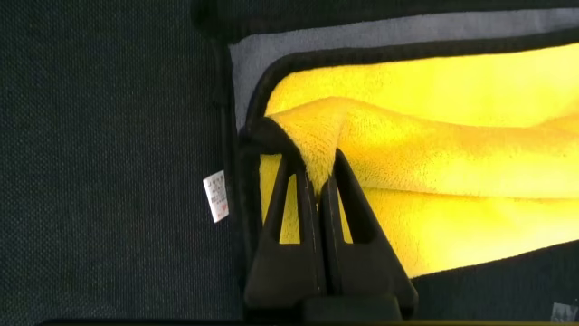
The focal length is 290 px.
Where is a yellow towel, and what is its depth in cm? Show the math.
Position in the image: (453, 128)
Edge pixels: (420, 60), (440, 270)
Apparent span = sqrt((440 - 420)^2 + (270 - 60)^2) = 211 px
Actual span: about 11.6 cm
Depth = focal length * actual span / apparent span = 290 * 11.6 / 211 = 15.9 cm
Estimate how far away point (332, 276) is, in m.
0.070
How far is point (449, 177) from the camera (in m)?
0.142
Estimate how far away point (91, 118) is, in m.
0.152
